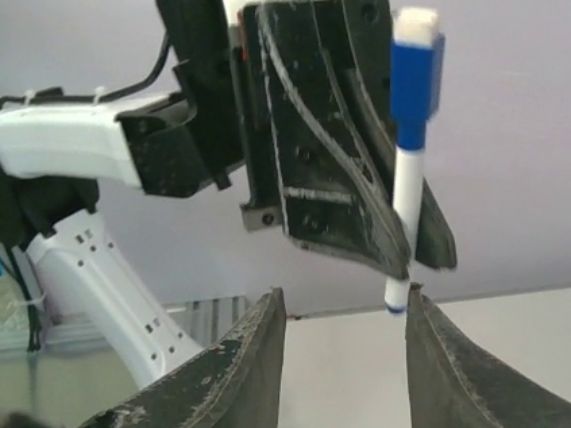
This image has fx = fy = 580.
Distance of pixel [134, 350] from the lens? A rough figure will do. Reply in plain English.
Roughly 557 mm.
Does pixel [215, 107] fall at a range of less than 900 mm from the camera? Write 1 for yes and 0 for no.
1
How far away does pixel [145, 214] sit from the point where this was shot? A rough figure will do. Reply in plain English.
Looks like 840 mm.
